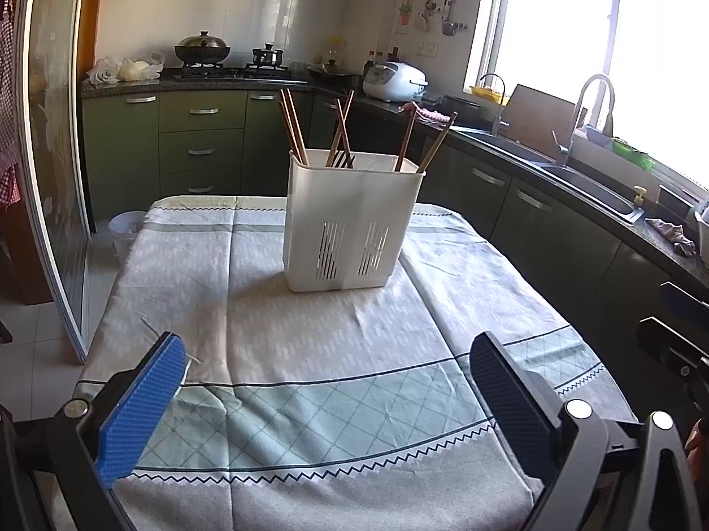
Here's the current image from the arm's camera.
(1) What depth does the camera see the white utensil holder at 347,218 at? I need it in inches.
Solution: Approximately 14.5 in
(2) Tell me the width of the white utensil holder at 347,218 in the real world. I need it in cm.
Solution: Approximately 13.9 cm
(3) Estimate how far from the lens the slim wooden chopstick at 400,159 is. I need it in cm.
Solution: Approximately 40.6 cm
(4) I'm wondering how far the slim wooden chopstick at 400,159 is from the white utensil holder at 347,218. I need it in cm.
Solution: Approximately 10.7 cm
